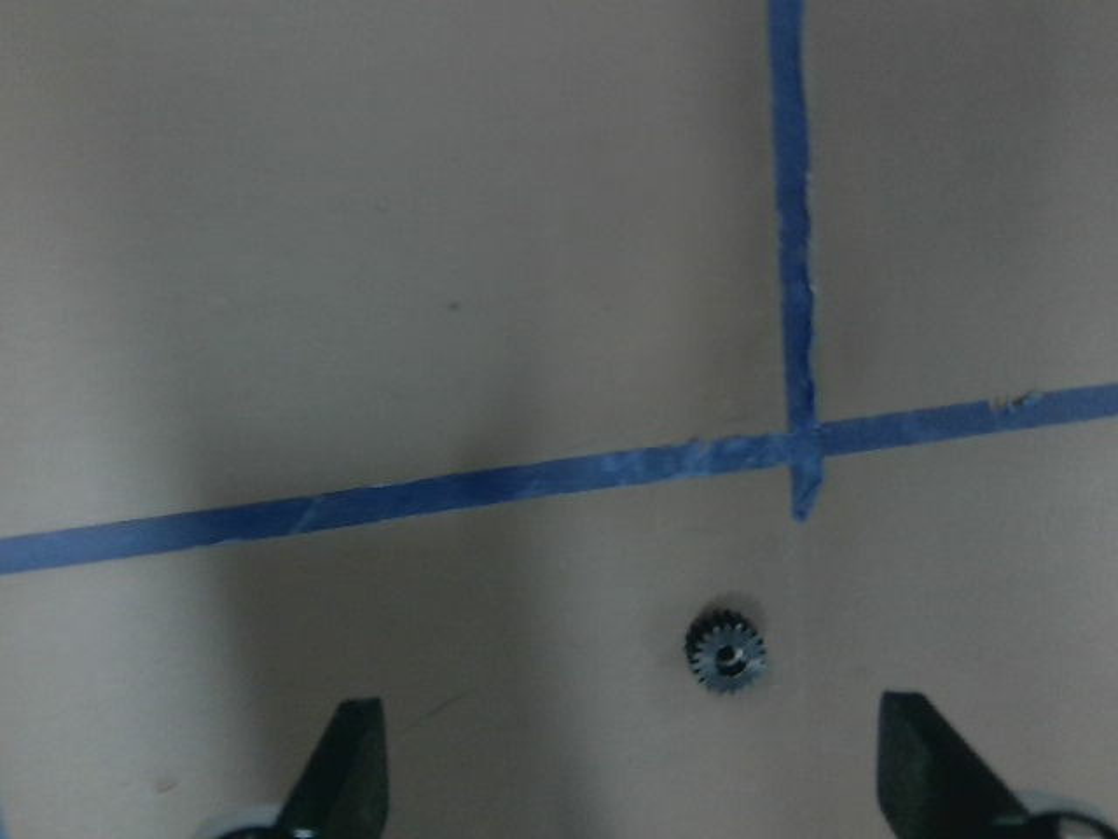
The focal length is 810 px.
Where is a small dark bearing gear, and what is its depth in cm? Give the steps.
Pixel: (724, 647)
Endpoints: (706, 613), (744, 688)
Size in the image = sqrt((744 - 706)**2 + (688 - 613)**2) = 84 px
True size ~ 2.4 cm
Depth = focal length * true size / size in the image = 810 * 2.4 / 84 = 23.1 cm
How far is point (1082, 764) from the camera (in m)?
0.256
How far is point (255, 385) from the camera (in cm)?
21.4
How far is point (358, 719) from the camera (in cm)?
13.5
